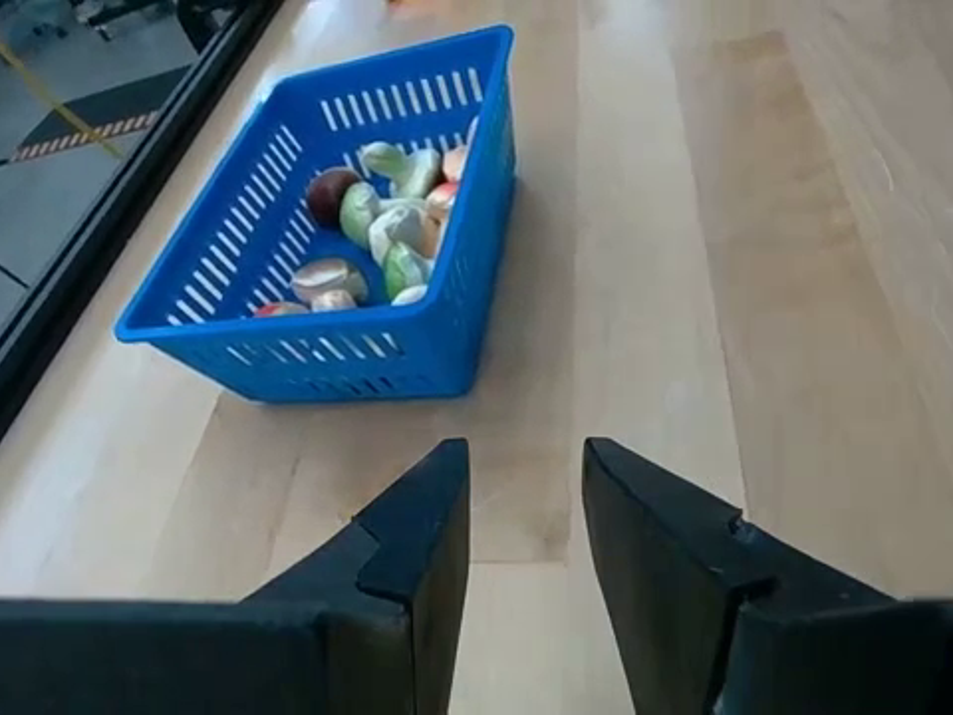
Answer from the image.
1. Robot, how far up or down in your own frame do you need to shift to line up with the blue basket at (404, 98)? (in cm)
Should be 7 centimeters up.
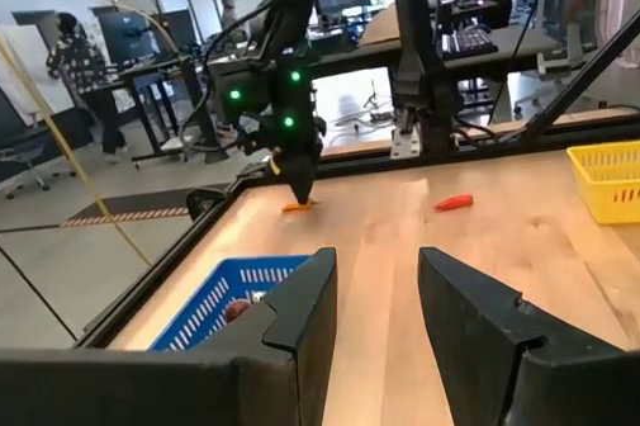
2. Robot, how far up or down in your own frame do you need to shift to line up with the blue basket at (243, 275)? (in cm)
Should be 16 centimeters down.
